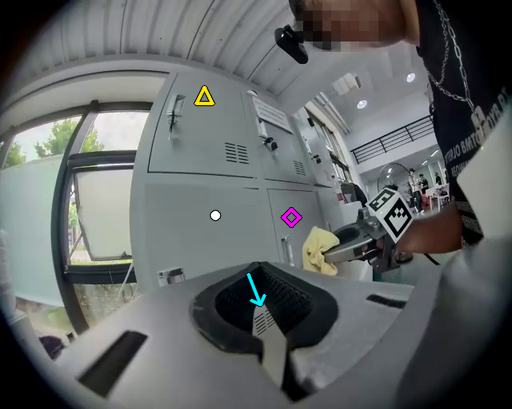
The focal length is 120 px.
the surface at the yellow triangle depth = 30.2 centimetres
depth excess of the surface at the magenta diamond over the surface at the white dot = 13.8 centimetres
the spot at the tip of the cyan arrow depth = 23.6 centimetres
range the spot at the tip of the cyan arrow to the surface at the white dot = 23.3 centimetres
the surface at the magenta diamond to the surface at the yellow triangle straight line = 49.9 centimetres
